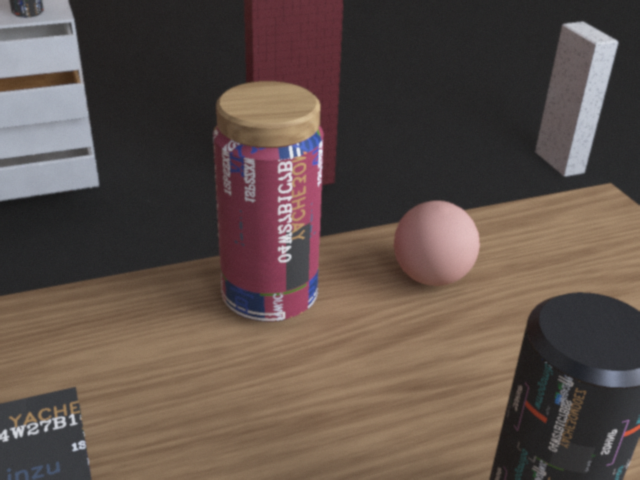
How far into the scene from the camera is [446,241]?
49.9cm

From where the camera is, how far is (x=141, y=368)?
1.518 ft

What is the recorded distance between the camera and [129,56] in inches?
121.92

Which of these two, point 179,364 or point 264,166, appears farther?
point 179,364

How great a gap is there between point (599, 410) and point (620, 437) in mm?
20

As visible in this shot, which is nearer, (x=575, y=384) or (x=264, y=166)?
(x=575, y=384)

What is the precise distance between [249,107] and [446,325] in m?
0.188

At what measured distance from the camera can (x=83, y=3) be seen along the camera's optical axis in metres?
3.584

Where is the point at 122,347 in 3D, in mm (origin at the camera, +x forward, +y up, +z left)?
(477, -65, 120)

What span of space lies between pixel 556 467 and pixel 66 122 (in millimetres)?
1896

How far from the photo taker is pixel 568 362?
286 millimetres

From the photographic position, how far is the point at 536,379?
299 mm

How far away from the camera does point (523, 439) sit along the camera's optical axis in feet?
1.039

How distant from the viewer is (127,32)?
330.7 centimetres

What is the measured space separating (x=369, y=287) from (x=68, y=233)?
5.639 feet

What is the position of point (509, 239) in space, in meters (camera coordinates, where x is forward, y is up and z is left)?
(0.584, 0.000, -0.141)

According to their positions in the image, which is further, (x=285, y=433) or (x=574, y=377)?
(x=285, y=433)
